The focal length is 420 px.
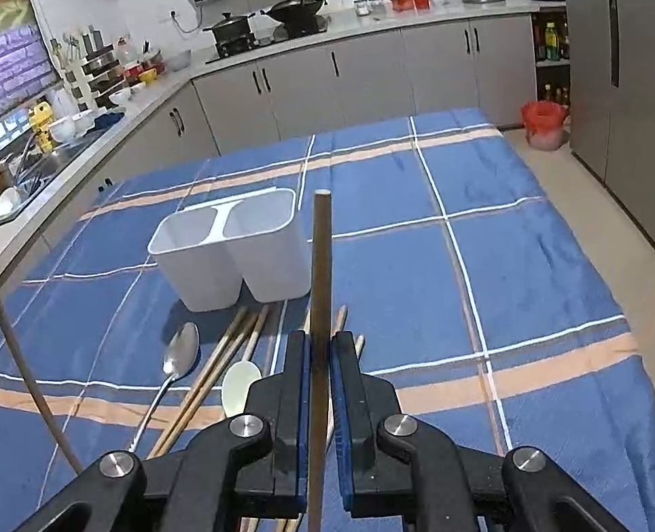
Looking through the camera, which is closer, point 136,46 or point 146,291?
point 146,291

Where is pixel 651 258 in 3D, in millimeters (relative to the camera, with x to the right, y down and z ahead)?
(1256, -1, 1261)

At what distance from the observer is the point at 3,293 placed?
2.670 feet

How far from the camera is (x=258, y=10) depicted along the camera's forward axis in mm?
2300

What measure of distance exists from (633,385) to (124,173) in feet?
5.296

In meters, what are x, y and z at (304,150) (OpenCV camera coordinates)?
(-0.040, -0.202, 0.714)

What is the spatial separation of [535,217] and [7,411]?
2.186 ft

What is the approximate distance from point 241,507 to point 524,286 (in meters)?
0.357

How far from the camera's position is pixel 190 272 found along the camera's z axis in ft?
1.320

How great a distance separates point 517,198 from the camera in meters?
0.467

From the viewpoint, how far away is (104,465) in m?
0.064

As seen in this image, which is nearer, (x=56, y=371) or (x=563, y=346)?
(x=563, y=346)

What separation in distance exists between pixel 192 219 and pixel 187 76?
1.969 m

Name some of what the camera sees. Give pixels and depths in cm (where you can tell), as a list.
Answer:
- metal spoon (179, 356): 38.5 cm
- white spoon (240, 384)

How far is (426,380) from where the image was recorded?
320 mm

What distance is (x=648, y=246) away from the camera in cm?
130.0

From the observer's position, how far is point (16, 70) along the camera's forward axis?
1376mm

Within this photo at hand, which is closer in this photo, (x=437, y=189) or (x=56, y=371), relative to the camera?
(x=56, y=371)
